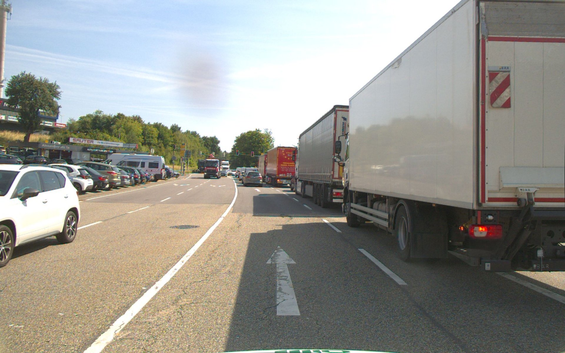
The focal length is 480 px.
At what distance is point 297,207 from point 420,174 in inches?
527

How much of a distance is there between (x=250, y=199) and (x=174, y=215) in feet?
35.5

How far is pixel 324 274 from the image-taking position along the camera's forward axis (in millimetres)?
7336

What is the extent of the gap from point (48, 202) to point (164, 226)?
14.0ft

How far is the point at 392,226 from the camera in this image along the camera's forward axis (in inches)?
387

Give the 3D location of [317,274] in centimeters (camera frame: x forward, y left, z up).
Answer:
(728, -46, -147)

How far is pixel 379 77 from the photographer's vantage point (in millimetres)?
10424

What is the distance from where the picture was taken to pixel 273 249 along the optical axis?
377 inches

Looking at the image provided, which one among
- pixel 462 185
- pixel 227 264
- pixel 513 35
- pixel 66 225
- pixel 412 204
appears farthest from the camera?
pixel 66 225

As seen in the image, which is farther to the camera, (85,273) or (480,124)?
(85,273)

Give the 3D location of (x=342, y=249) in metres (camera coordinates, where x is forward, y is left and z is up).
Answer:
(9.74, -1.13, -1.49)

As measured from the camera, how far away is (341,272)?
745cm

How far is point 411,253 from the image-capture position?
8431 millimetres

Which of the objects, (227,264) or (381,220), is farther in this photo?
(381,220)

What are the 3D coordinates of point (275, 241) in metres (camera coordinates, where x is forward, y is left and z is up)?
(10.62, 0.26, -1.45)

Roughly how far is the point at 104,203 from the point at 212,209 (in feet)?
19.2

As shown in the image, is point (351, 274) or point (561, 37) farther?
point (351, 274)

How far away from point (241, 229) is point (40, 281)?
6.52 metres

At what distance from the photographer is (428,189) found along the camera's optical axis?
7314 mm

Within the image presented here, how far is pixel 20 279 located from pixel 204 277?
2.59 m

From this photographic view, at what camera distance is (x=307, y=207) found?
2136cm

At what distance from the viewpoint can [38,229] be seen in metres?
8.59

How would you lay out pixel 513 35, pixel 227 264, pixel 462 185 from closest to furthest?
pixel 513 35
pixel 462 185
pixel 227 264
